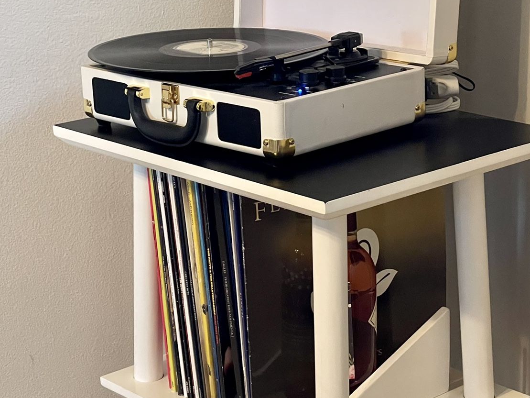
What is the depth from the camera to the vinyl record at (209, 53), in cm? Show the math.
Edge pixels: (91, 49), (327, 47)
True size across the view ≈ 27.8 cm
Size in pixels = sqrt((327 - 91)^2 + (49 - 47)^2) = 236 px
Focal length ≈ 900 px
Depth = focal length * true size / size in pixels = 900 * 27.8 / 236 = 106.0 cm
